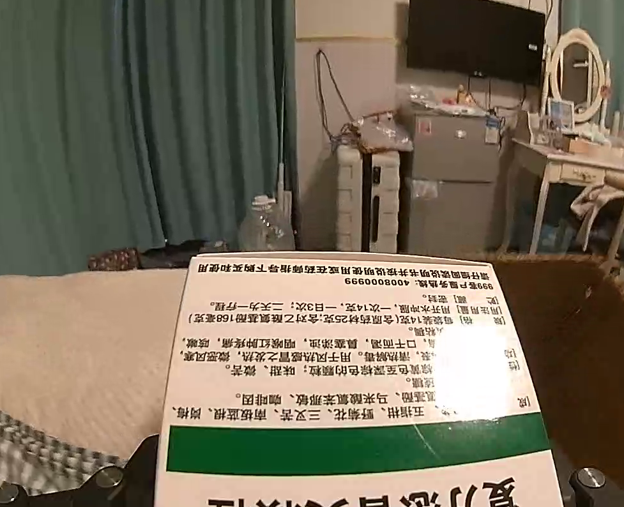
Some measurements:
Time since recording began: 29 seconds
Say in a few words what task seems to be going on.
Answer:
Holding up a medicine box
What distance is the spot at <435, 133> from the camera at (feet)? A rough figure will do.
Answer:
5
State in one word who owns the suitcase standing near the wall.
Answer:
Unknown
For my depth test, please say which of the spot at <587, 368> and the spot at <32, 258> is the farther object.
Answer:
spot at <32, 258>
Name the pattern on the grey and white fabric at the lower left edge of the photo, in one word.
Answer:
Checkered
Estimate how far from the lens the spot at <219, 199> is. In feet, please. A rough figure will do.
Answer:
7
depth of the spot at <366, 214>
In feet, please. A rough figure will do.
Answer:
6
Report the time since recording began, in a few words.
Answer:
29 seconds
